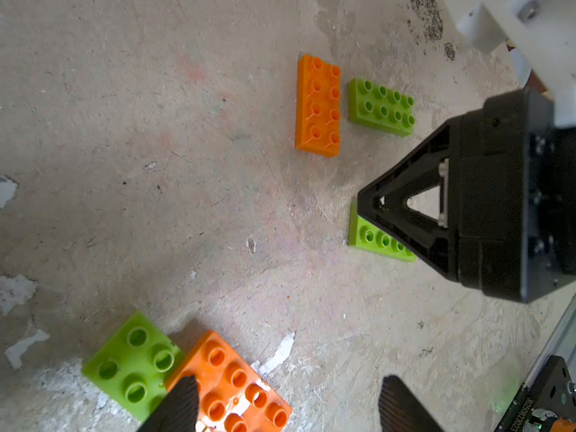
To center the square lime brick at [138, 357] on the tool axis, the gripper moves 72 millimetres left and 32 millimetres down.
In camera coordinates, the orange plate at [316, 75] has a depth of 222 millimetres.
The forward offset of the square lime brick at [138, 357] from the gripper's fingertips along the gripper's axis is 40 millimetres.
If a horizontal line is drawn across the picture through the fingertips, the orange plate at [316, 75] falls above it.
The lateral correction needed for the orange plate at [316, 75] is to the right.
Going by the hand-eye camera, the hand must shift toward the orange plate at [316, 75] up.
